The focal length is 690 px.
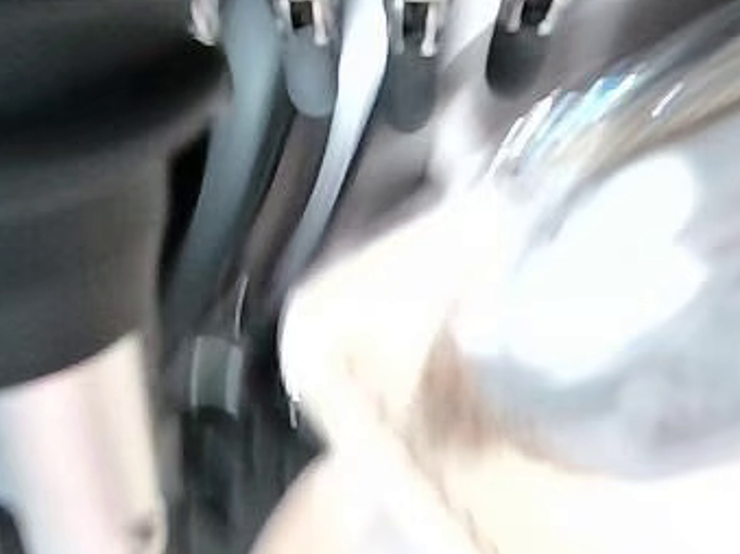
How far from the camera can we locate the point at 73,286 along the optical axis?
6.5 cm

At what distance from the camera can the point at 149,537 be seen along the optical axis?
0.290ft

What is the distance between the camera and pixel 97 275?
0.216 ft

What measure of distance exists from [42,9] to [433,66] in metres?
0.125

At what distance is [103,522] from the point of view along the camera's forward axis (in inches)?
3.18

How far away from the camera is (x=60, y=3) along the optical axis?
0.048m

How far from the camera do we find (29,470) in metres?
0.073

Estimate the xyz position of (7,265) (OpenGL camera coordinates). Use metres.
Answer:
(-0.033, 0.001, -0.060)

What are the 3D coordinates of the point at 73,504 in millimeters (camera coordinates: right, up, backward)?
(-34, -26, -77)

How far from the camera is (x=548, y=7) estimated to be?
13.7 centimetres

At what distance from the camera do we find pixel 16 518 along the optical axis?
3.01 inches

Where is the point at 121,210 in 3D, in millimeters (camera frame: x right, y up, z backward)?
(-23, 6, -63)

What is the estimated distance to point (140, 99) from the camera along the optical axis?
0.058 metres
